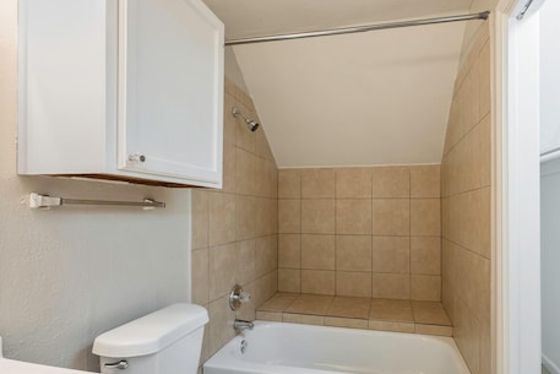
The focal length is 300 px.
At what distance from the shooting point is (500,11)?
3.58ft

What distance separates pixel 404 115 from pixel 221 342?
1.99 metres

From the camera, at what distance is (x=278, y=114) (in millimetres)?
2421

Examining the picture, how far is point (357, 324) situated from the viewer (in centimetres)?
203

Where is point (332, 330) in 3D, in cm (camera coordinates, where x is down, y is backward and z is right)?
(104, -207, 39)

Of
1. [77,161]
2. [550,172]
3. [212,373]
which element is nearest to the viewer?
[77,161]

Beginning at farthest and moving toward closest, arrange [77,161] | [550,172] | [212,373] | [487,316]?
[550,172], [212,373], [487,316], [77,161]

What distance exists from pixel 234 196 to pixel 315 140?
0.89 meters

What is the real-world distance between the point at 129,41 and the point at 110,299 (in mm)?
893

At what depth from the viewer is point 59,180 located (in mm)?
1081

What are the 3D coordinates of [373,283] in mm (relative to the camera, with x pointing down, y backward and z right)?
(867, -2535, 842)

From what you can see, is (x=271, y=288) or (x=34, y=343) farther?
(x=271, y=288)

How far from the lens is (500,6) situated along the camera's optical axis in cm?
109

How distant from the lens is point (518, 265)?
0.99 meters

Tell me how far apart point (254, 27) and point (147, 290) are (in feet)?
5.15

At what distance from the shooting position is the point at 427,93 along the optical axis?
6.54ft

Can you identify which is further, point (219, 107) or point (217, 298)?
point (217, 298)

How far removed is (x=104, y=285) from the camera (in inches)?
46.9

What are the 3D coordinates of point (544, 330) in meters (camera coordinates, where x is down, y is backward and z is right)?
(1.13, -2.02, 2.08)

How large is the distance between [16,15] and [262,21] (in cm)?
117

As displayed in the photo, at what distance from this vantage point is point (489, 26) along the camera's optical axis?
3.93 ft

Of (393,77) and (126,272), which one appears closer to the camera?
(126,272)

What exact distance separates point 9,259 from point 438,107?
2.29 meters
